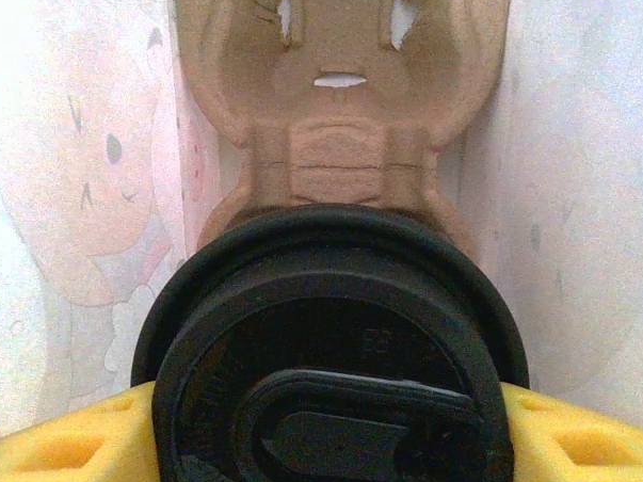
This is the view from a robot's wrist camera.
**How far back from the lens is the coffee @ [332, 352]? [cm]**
Estimated at 7.8 cm.

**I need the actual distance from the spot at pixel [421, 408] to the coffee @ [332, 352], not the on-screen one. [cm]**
Approximately 1.9 cm.

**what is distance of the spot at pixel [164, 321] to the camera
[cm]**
Close to 9.0 cm.

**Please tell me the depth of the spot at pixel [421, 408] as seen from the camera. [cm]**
Depth: 7.6 cm.

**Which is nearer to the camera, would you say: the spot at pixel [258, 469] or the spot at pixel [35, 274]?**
It's the spot at pixel [258, 469].

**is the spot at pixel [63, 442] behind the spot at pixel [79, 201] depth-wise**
no

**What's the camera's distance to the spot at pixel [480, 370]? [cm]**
Estimated at 7.5 cm.

